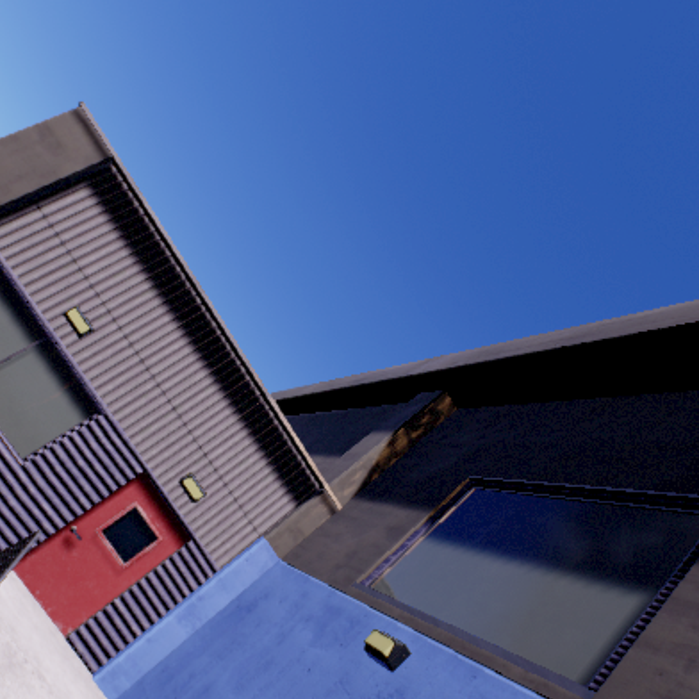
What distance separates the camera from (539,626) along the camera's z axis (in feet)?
18.7

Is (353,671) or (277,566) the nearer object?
(353,671)

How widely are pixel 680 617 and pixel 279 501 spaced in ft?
22.9

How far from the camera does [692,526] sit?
5977 mm

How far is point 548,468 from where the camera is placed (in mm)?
8240

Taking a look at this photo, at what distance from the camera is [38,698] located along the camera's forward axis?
18.7 feet

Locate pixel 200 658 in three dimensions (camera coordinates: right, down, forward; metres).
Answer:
(-2.30, 4.78, 8.25)

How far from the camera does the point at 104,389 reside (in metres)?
9.30

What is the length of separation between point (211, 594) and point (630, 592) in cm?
666

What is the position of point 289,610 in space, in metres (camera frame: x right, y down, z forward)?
(-0.92, 3.95, 8.23)

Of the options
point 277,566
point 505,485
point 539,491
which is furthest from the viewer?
point 277,566

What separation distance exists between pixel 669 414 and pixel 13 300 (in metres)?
9.92

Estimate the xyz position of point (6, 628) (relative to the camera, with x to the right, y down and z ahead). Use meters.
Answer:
(-3.96, 3.22, 6.01)

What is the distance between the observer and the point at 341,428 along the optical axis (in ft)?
48.9

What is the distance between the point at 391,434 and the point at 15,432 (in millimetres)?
6903

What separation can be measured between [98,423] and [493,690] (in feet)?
23.3

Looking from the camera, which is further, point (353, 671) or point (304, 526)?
point (304, 526)

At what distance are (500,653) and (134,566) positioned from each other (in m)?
6.37

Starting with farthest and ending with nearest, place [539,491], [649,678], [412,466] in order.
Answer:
[412,466], [539,491], [649,678]

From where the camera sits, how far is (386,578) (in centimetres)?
796

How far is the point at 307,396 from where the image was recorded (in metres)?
18.2

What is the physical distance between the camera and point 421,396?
12.9m

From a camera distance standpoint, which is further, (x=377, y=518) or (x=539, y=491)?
(x=377, y=518)
